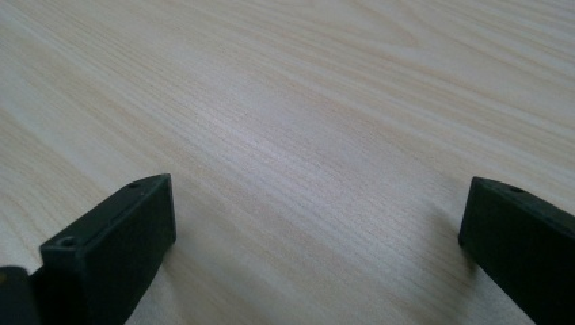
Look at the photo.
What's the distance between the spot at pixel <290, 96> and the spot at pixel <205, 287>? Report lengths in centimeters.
8.0 cm
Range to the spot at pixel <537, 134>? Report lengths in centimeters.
11.7 cm
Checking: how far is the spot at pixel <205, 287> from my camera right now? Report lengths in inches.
3.6 in
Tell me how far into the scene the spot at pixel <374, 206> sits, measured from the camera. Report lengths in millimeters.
104 mm
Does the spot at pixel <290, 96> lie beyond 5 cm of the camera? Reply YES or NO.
YES
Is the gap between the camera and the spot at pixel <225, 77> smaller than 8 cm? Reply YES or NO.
NO
